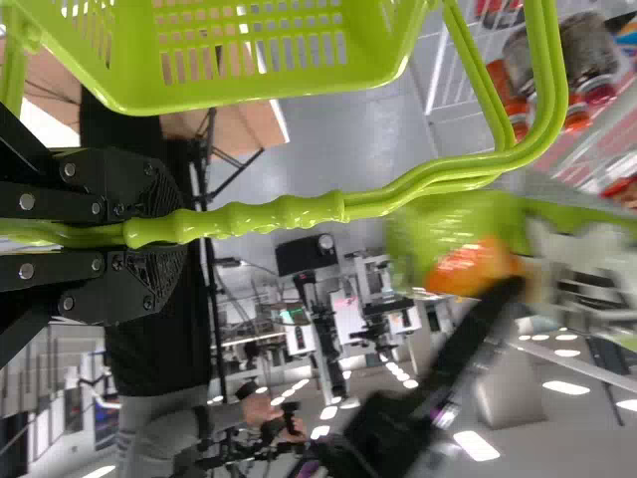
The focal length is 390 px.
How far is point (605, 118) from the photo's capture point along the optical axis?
0.265 meters

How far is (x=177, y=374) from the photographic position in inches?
45.07

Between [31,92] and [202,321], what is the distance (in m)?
0.884

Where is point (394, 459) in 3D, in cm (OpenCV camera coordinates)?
(5.1, 15.0, 25.8)

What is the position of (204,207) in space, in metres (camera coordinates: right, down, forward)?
(-0.403, -0.098, 1.394)

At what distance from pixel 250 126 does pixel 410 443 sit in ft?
4.997

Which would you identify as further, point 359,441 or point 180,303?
point 180,303

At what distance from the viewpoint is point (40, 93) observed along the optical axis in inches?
47.16

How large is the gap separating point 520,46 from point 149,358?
3.725ft

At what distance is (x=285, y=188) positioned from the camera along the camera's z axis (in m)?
2.650

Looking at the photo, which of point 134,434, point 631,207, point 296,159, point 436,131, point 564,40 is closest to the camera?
point 631,207

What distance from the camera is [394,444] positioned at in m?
0.263

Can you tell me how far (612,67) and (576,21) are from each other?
0.084m

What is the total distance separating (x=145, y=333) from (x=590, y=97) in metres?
1.149

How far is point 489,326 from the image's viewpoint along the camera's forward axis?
0.305 m

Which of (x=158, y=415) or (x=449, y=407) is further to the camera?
(x=158, y=415)

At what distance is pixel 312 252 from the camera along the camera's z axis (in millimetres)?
3738

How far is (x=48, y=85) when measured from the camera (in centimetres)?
118.1

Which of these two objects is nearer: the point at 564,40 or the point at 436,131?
the point at 564,40

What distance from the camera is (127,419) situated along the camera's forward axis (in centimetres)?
108.0

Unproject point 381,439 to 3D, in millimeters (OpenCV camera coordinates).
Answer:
(44, 142, 269)

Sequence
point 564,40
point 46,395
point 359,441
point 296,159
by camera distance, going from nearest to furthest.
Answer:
point 359,441, point 564,40, point 296,159, point 46,395

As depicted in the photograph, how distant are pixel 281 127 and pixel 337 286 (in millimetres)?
3652
